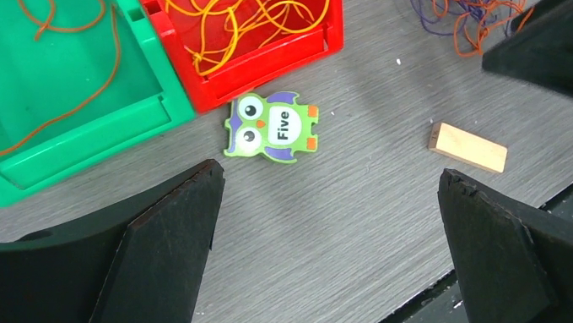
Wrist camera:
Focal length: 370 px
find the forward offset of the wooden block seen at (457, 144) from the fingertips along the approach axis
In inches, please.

approx. 4.6 inches

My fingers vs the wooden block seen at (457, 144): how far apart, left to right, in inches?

4.4 inches to the right

